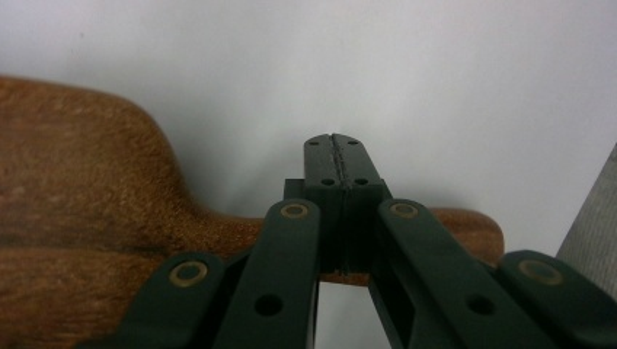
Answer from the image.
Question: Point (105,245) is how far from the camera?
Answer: approx. 8.7cm

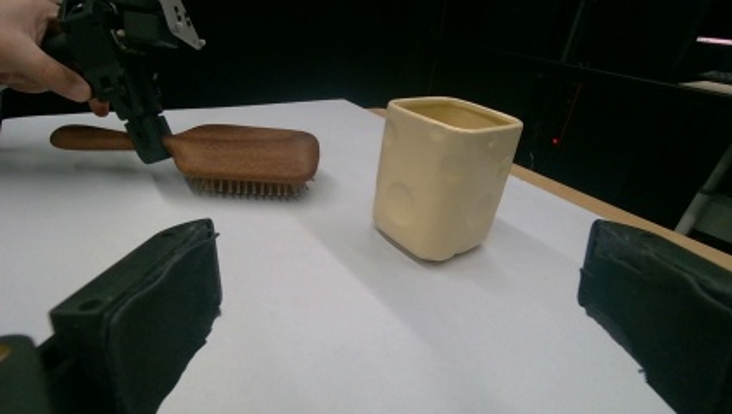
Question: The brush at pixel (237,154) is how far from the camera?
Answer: approx. 34.3cm

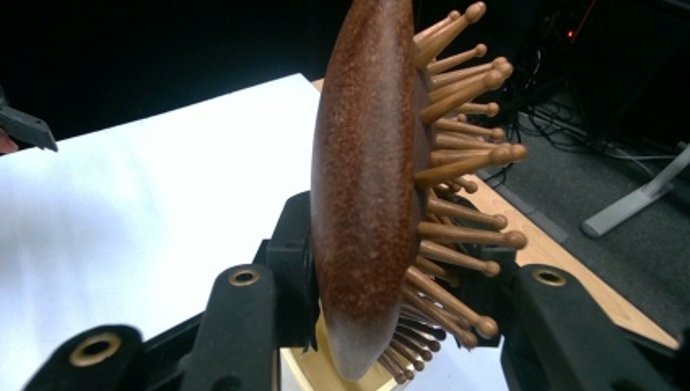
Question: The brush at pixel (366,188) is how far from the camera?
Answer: approx. 6.2cm

